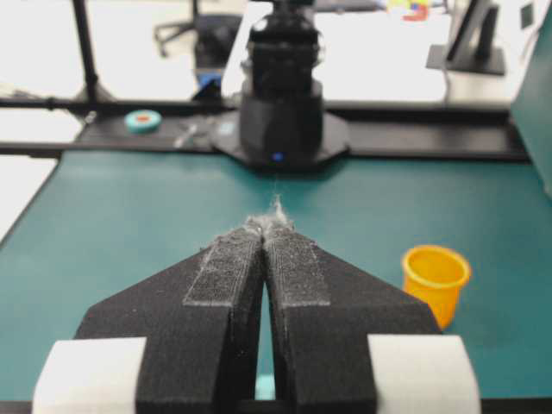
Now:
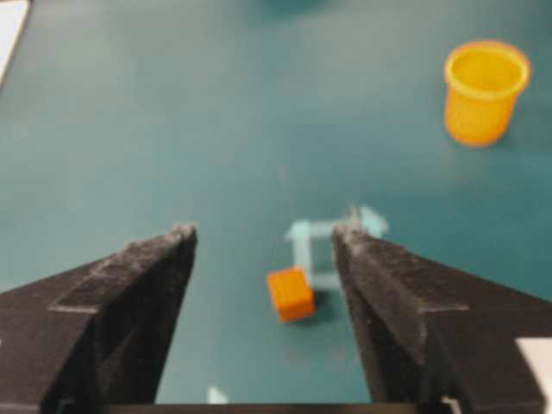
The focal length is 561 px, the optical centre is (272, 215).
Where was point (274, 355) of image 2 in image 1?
out of view
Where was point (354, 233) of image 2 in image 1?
moved
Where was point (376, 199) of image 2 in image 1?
hidden
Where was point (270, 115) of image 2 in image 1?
hidden
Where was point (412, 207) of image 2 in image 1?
hidden
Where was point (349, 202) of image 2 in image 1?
hidden
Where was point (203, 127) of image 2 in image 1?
hidden
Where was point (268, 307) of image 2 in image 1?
out of view
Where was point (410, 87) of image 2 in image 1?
hidden
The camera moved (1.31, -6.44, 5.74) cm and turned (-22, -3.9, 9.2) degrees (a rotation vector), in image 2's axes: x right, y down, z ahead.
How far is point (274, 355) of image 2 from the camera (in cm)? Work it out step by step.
Same point in image 1: out of view, so can't triangulate
Estimated depth ≈ 37.9 cm
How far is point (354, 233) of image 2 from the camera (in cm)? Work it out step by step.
Same point in image 1: it moved, so can't triangulate
Estimated depth ≈ 13.8 cm
